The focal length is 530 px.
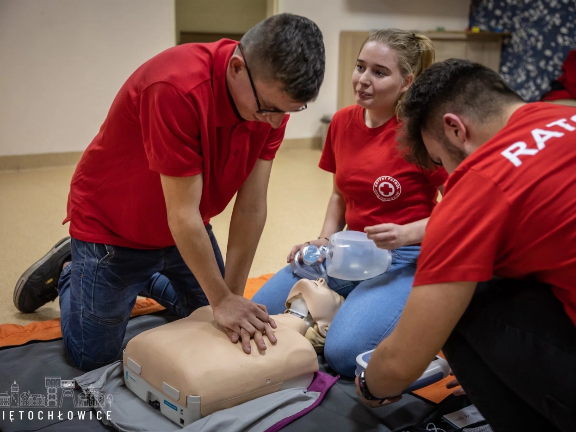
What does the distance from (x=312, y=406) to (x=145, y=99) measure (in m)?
0.90

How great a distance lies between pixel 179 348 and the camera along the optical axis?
4.37ft

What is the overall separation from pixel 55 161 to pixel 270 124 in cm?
369

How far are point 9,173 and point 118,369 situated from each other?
11.0 ft

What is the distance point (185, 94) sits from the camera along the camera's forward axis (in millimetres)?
1256

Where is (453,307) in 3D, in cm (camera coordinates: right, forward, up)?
(31, 99, -17)

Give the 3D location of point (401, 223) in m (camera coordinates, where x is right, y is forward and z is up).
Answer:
(0.37, 1.76, -0.02)

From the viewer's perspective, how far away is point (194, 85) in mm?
1268

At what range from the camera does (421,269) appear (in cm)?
100

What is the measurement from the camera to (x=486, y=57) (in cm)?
599

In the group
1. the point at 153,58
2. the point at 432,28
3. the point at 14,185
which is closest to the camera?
the point at 153,58

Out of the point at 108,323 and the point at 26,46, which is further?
the point at 26,46

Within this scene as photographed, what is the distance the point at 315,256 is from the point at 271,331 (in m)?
0.50

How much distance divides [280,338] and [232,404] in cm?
21

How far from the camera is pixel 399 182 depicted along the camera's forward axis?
1.74 m

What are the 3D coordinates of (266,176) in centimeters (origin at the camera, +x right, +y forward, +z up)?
(-7, 165, 12)

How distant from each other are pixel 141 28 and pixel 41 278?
3151 mm

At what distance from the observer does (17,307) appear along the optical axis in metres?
2.07

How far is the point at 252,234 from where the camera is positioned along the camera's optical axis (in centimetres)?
169

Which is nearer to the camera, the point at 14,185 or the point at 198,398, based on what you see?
the point at 198,398

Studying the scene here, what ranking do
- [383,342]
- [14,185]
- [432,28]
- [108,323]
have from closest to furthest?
1. [383,342]
2. [108,323]
3. [14,185]
4. [432,28]

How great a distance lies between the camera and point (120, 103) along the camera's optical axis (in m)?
1.39

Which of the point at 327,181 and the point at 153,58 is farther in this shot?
the point at 327,181
